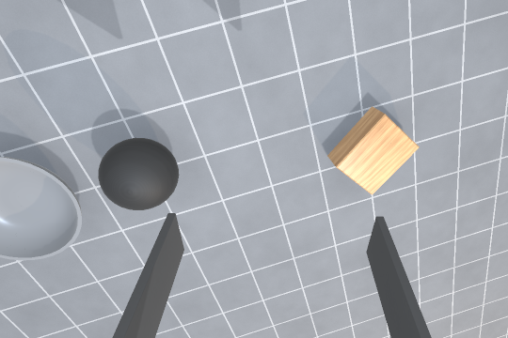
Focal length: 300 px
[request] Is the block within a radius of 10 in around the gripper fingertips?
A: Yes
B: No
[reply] A
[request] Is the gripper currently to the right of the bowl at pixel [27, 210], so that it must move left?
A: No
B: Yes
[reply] B
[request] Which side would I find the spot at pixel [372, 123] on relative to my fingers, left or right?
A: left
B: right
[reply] B
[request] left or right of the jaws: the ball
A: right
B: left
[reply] B
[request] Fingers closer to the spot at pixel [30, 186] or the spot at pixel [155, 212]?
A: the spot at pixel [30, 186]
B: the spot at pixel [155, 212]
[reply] B
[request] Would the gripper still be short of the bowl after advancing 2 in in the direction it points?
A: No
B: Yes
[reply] B
